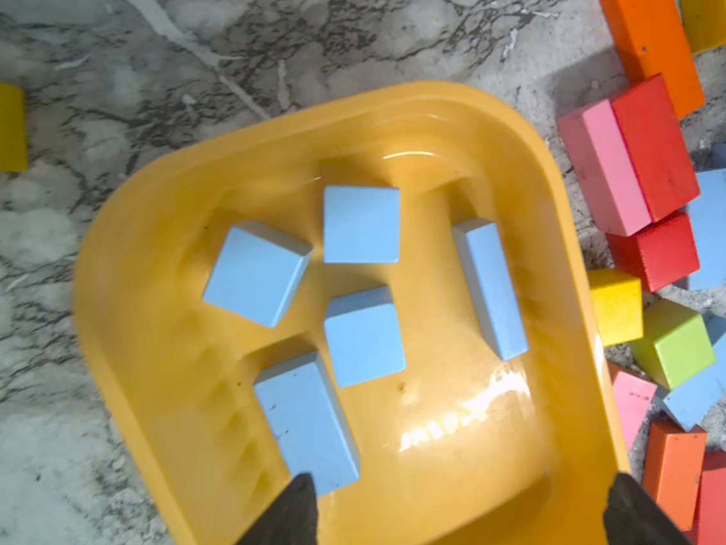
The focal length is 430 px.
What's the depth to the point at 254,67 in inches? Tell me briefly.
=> Roughly 7.6 inches from the viewpoint.
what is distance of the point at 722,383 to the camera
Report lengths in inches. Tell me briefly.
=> Close to 8.3 inches.
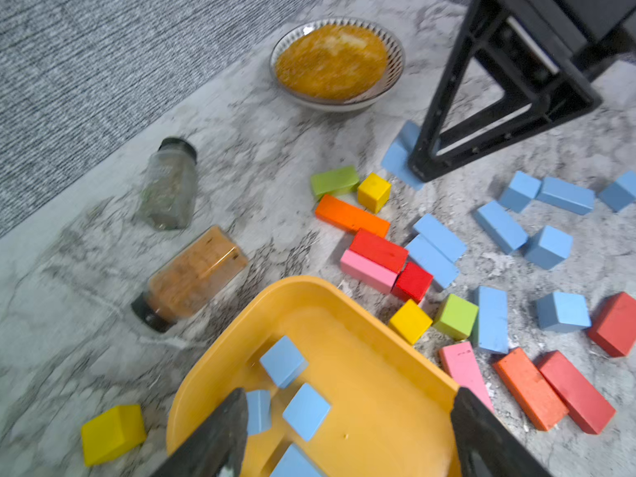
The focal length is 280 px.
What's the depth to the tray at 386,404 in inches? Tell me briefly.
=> Roughly 9.5 inches from the viewpoint.
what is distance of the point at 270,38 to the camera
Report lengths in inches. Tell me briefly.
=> Close to 20.5 inches.
